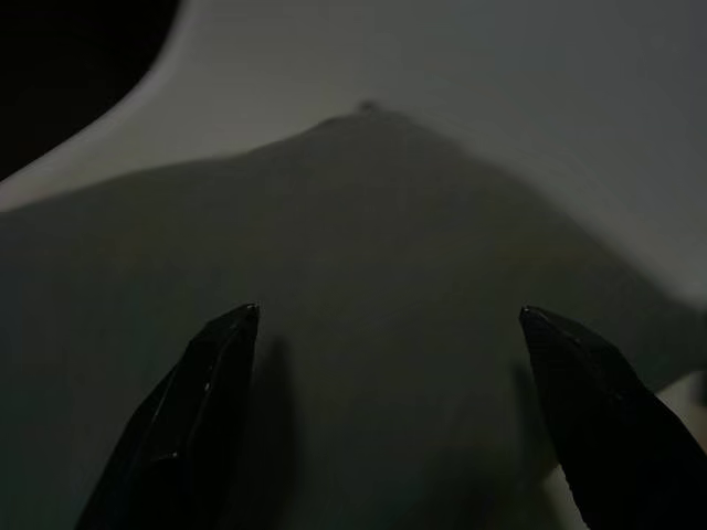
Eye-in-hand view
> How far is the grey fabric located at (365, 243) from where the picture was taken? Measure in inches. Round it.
8
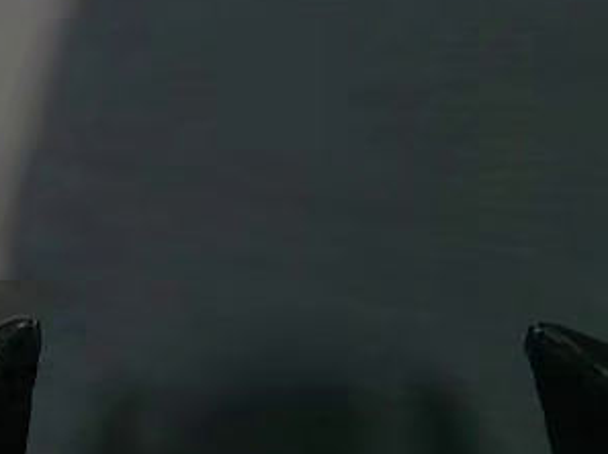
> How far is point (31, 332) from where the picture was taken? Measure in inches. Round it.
4
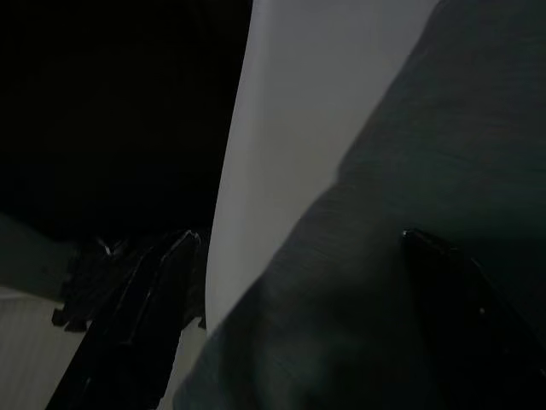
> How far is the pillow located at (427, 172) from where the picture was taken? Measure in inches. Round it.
5
